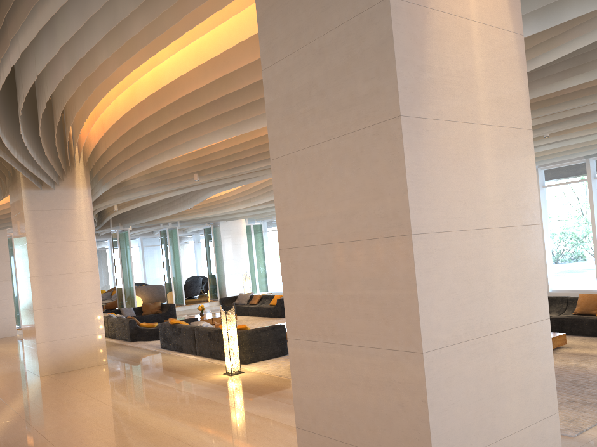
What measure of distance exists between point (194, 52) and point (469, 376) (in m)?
4.56

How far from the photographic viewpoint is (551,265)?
14.7 meters

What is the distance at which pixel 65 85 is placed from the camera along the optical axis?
644 centimetres

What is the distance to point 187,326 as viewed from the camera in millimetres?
11438

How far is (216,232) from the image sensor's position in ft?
79.3

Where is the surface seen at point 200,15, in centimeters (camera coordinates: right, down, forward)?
(-85, -181, 505)

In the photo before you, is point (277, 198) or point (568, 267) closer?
point (277, 198)

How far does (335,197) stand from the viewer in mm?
3417

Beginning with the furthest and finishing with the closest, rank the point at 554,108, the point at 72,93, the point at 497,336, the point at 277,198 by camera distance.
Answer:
the point at 554,108
the point at 72,93
the point at 277,198
the point at 497,336

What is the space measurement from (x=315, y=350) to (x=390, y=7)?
210 cm

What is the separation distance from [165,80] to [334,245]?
160 inches

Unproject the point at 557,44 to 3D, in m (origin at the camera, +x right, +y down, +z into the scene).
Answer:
(2.49, -1.72, 5.42)

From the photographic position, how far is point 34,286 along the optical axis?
10683 millimetres

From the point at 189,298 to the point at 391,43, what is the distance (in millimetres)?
24749

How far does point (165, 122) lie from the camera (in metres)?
7.74

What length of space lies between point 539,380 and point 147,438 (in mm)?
4261

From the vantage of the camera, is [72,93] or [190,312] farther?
[190,312]

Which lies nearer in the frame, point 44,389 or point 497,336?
point 497,336

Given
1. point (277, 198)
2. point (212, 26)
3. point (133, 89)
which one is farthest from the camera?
point (133, 89)

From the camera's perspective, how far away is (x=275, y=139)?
3.91m

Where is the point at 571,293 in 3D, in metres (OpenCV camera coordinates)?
(6.98, 1.78, 14.09)

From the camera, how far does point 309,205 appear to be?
362 cm

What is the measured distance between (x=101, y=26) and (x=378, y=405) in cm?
355
